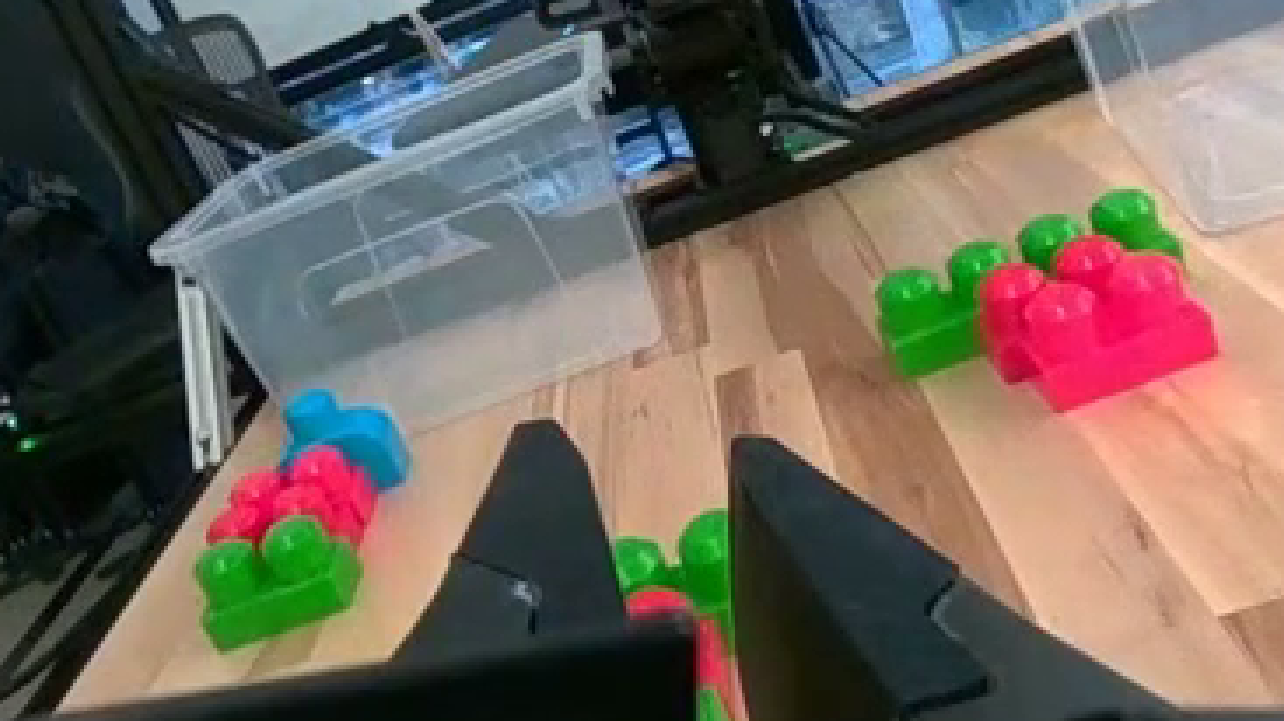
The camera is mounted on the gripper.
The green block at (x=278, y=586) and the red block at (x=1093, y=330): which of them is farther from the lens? The green block.
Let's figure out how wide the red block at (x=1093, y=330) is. 73 mm.
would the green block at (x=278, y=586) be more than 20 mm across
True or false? True.
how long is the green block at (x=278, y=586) 66 mm.
